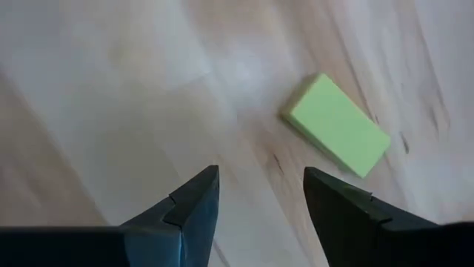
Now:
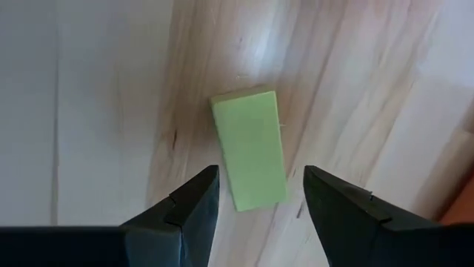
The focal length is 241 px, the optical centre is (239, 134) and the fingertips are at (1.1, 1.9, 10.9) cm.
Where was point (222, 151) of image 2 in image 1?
[318, 145]
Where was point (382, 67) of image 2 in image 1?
out of view
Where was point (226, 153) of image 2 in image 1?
[322, 140]
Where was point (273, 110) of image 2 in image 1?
[333, 85]
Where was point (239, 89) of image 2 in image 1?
[294, 91]
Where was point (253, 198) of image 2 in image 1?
[364, 160]
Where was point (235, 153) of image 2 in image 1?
[330, 136]
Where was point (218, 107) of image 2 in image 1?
[295, 113]
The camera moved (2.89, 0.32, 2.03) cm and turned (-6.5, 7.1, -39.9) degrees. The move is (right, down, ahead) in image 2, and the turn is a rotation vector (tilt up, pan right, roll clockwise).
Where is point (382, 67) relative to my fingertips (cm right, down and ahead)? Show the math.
Same point in image 1: out of view, so can't triangulate
Depth ≈ 12.7 cm
Right of the camera = (x − centre x) × depth / focal length = (382 − 239) × 12.7 / 241 = 7.5 cm
Down from the camera = (y − centre y) × depth / focal length = (67 − 134) × 12.7 / 241 = -3.5 cm
From the fingertips = (right, down, depth) − fingertips = (7.5, -3.5, 12.7) − (1.1, 1.9, 10.9) = (6.4, -5.4, 1.8) cm
Between the fingers? no
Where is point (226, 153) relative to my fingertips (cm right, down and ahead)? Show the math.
Same point in image 1: (322, 140)
Lens distortion: small
With the camera's turn undone = (322, 140) rotated by (6.5, -7.1, 39.9) degrees = (278, 155)
Shift in x = 278 − 226 = 52 px
Pixels from centre = 278 − 239 = 39 px
Depth = (focal length × move right − pixels from centre × move ahead) / shift = (241 × 2.89 − 39 × 2.03) / 52 = (696.49 − 79.17) / 52 = 617.32 / 52 = 11.9 cm
Right of the camera = (x − centre x) × depth / focal length = (226 − 239) × 11.9 / 241 = -0.6 cm
Down from the camera = (y − centre y) × depth / focal length = (153 − 134) × 11.9 / 241 = 0.9 cm
From the fingertips = (right, down, depth) − fingertips = (-0.6, 0.9, 11.9) − (1.1, 1.9, 10.9) = (-1.7, -1.0, 1.0) cm
Between the fingers? maybe
